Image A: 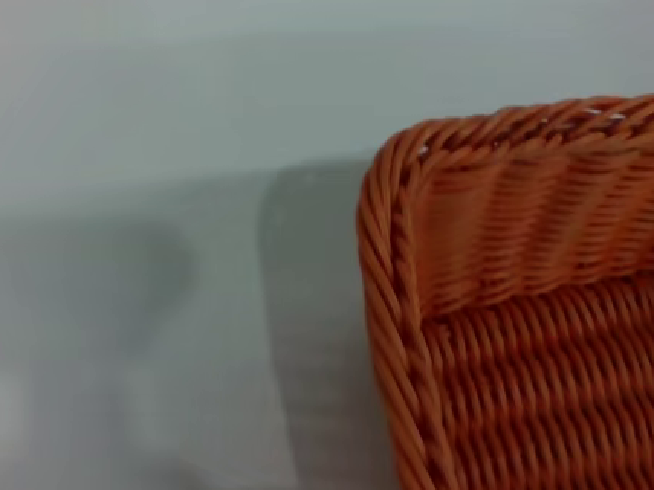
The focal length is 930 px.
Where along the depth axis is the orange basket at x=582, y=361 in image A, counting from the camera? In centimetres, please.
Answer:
roughly 36.4 cm
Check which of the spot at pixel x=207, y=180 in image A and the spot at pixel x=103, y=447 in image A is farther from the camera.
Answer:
the spot at pixel x=207, y=180 in image A
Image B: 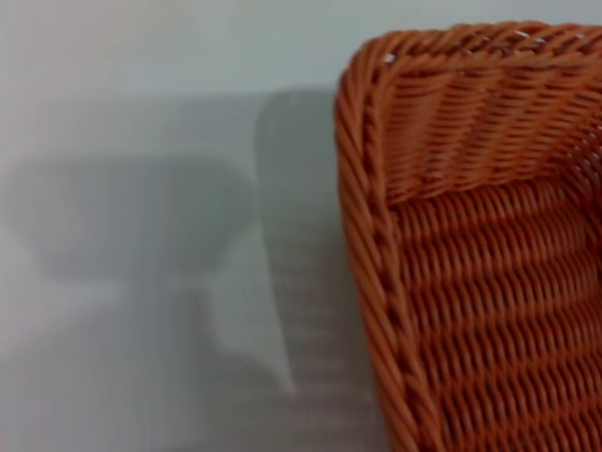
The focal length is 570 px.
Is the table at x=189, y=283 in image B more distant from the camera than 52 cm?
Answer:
no
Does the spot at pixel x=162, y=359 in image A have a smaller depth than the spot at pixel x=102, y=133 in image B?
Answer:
no
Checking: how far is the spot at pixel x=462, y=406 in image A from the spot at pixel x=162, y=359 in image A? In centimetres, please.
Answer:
roughly 10.9 cm
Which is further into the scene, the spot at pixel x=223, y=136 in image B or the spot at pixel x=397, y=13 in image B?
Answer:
the spot at pixel x=397, y=13 in image B
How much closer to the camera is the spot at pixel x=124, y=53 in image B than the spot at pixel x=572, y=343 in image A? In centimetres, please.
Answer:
7.9 cm
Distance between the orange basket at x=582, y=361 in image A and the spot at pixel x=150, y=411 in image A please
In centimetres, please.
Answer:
roughly 16.5 cm
